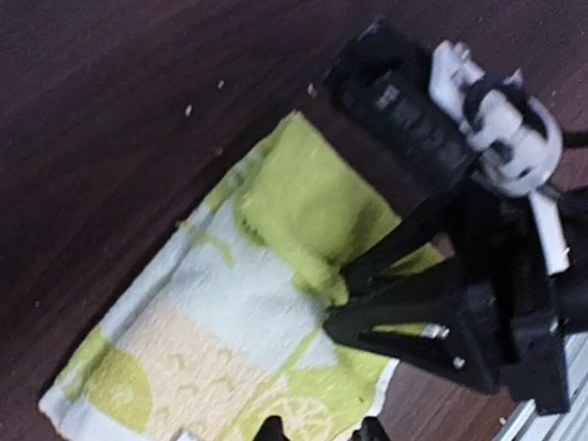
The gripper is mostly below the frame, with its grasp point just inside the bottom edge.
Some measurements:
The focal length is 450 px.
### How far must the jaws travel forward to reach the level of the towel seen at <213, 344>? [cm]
8.2 centimetres ahead.

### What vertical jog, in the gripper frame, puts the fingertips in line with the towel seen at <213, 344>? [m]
It's 0.047 metres down in the gripper's frame.

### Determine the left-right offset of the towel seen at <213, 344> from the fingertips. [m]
It comes to 0.048 metres to the left.

